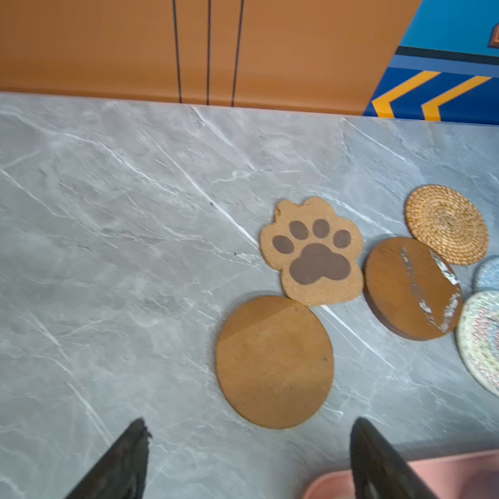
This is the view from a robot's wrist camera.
Which has the lower depth value, the plain brown disc at pixel 274,349 or the paw coaster at pixel 310,242? -> The plain brown disc
What would you say the width of the plain brown disc at pixel 274,349 is? -> Roughly 10.8 cm
